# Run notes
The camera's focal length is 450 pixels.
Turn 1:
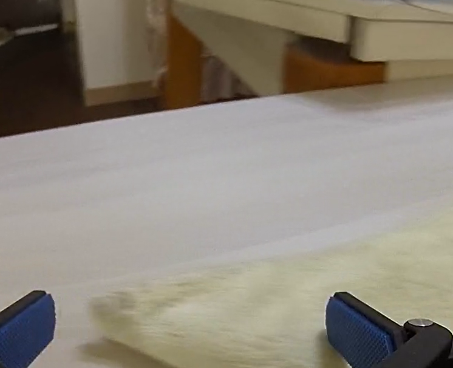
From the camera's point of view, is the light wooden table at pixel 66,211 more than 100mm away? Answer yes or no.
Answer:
yes
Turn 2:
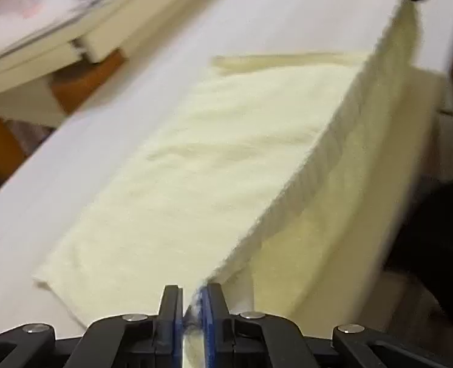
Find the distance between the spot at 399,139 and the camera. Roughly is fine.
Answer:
291mm
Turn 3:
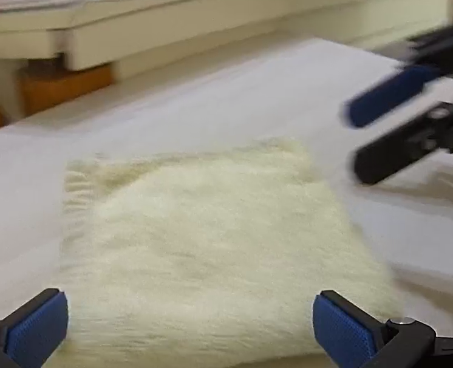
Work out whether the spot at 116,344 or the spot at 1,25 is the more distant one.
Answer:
the spot at 1,25
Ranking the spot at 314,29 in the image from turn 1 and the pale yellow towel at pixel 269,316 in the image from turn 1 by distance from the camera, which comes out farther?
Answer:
the spot at 314,29 in the image from turn 1
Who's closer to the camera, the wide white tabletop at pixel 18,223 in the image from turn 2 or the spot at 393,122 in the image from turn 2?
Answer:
the spot at 393,122 in the image from turn 2
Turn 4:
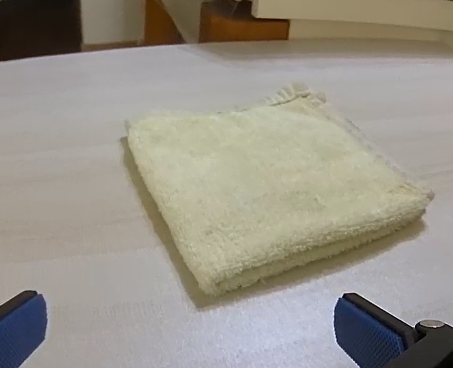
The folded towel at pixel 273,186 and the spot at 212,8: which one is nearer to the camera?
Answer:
the folded towel at pixel 273,186
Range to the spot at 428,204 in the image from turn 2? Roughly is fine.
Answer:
449mm
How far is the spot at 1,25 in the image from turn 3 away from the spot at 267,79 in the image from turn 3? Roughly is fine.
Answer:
253mm
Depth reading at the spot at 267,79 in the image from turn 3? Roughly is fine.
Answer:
410mm
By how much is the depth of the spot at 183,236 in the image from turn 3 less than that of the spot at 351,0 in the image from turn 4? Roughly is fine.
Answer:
253mm
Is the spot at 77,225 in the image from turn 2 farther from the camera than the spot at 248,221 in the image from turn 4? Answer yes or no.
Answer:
yes
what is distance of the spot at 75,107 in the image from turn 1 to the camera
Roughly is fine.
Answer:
1858mm
